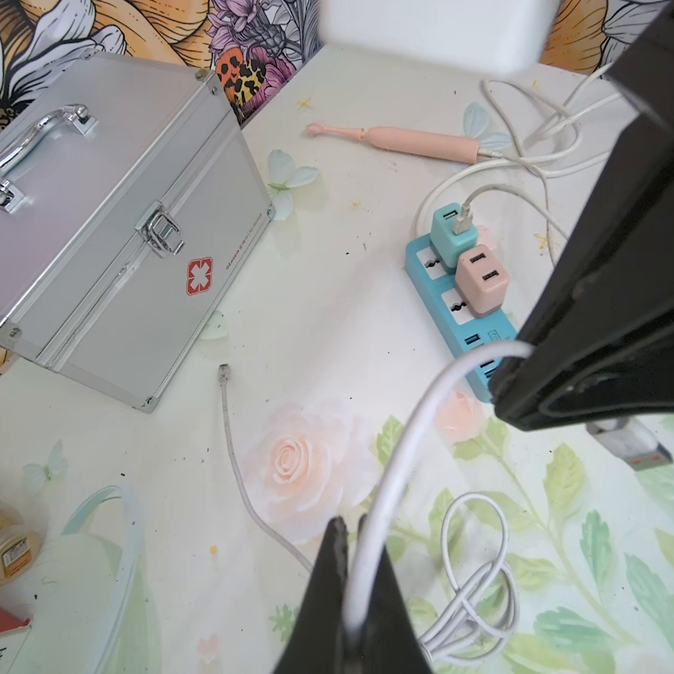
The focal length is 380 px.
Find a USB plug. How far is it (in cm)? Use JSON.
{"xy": [631, 449], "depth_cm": 12.9}
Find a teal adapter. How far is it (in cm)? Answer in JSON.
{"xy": [446, 222], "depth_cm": 33.2}
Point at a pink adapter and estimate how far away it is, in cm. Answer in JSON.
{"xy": [481, 279], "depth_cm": 30.6}
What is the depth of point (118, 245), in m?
0.29
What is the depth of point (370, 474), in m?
0.33
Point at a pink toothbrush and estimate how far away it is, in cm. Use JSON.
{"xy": [411, 140], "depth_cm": 46.1}
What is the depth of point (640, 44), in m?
0.10
